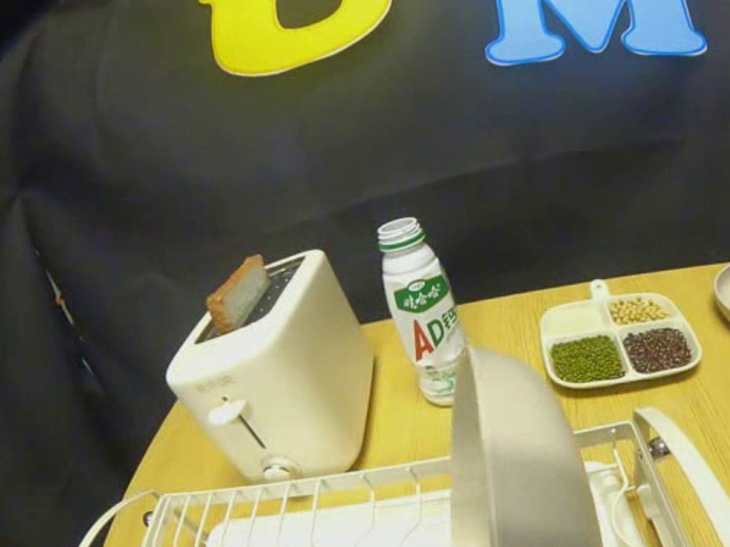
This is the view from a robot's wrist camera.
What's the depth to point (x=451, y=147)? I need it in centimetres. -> 65.6 centimetres
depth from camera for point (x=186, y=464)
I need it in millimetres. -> 492 millimetres
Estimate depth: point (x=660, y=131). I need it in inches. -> 23.6 inches
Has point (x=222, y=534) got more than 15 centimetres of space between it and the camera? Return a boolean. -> True
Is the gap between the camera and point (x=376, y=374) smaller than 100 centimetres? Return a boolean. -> True
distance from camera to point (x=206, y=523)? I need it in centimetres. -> 37.4 centimetres
